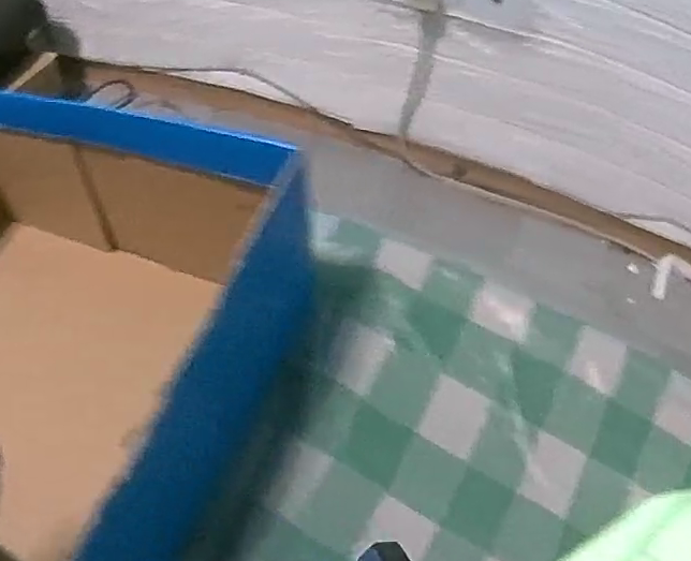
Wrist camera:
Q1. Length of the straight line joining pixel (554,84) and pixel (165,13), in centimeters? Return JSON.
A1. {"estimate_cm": 55.9}

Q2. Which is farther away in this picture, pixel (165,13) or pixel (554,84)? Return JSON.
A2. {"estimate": "pixel (165,13)"}

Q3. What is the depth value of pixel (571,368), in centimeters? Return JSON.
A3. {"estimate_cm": 33.7}

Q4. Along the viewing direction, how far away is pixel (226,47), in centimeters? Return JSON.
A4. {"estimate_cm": 94.1}

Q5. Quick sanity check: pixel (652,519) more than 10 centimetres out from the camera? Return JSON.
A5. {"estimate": true}

